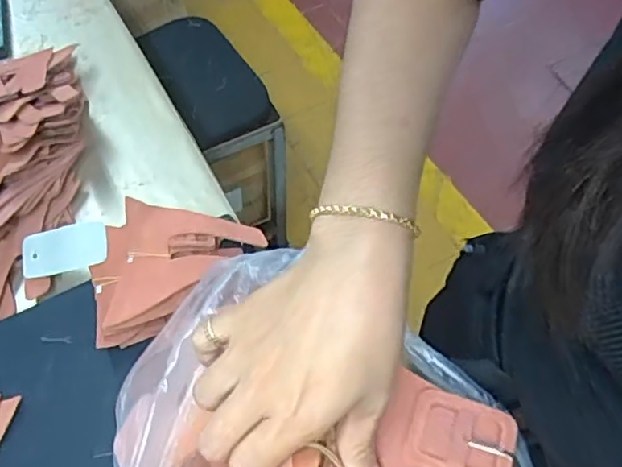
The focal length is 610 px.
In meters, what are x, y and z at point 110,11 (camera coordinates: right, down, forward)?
(-0.333, -0.369, 0.948)

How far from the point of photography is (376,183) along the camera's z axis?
306 mm

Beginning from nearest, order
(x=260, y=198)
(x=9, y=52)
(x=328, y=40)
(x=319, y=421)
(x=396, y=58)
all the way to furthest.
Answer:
(x=319, y=421), (x=396, y=58), (x=9, y=52), (x=260, y=198), (x=328, y=40)

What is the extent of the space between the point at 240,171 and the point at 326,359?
954 millimetres

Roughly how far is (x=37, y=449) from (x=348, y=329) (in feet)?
1.36

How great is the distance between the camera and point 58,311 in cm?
63.9

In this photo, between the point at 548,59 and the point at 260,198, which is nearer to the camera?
the point at 260,198

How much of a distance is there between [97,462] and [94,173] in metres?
0.36

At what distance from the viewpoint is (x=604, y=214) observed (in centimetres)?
21.7

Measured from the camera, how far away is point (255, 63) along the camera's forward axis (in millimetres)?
1834

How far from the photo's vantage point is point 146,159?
2.584 feet

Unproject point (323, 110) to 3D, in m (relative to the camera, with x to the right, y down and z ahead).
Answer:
(0.033, -0.366, 1.799)

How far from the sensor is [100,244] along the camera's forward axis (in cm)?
65.8

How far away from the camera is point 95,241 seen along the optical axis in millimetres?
658

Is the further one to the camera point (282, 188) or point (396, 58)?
point (282, 188)

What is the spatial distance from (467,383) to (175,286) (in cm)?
33.3

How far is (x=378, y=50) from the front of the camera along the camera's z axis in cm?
33.4

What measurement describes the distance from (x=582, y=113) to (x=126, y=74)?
0.78 meters

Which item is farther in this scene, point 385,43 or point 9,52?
point 9,52

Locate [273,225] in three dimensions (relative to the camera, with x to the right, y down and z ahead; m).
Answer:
(-0.096, -0.022, 1.458)

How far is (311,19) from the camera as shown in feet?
6.66

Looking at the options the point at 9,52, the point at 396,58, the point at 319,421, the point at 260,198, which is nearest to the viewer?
the point at 319,421

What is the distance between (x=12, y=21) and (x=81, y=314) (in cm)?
58.0
